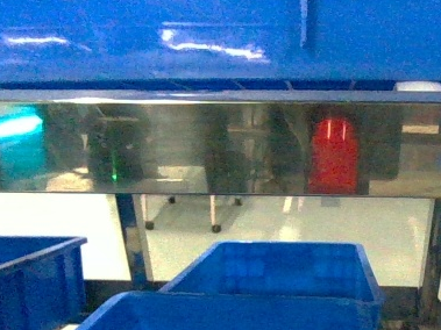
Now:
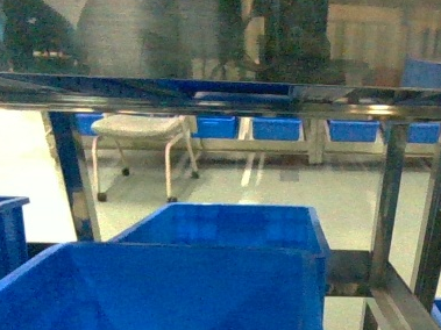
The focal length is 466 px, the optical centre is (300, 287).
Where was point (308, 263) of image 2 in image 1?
[363, 312]
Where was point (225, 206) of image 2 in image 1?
[271, 244]
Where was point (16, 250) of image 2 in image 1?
[75, 287]
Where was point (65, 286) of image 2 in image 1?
out of view
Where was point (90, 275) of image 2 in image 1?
[148, 324]
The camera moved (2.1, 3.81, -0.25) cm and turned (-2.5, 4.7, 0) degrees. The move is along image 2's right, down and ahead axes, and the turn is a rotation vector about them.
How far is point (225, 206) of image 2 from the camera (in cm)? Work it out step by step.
Same point in image 1: (271, 244)
Lens distortion: small
Without the rotation = (271, 244) rotated by (2.5, -4.7, 0) degrees = (232, 223)
Shift in y = 223 - 206 = 17 px
Pixels from centre = 223 - 287 = -64 px
Depth = (focal length · move down - pixels from centre · move ahead) / shift = (466 · 3.81 - (-64) · (-0.25)) / 17 = (1775.46 - 16) / 17 = 1759.46 / 17 = 103.5 cm
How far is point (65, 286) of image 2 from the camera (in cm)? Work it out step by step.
Same point in image 1: out of view, so can't triangulate
Estimated depth ≈ 58.4 cm
